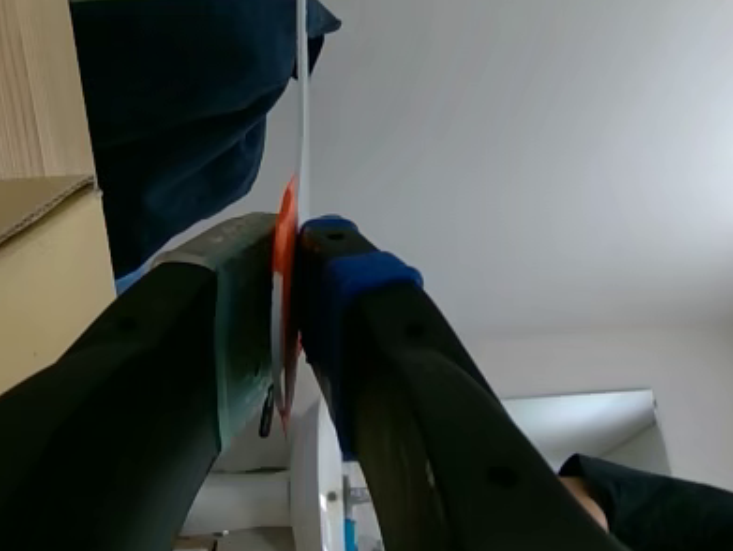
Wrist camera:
pixel (381, 83) camera depth = 135 centimetres
pixel (373, 49) z-depth = 127 centimetres
pixel (548, 400) vs pixel (282, 19) closest = Pixel (282, 19)
greater camera distance (pixel (608, 27), pixel (728, 257)) = Pixel (728, 257)
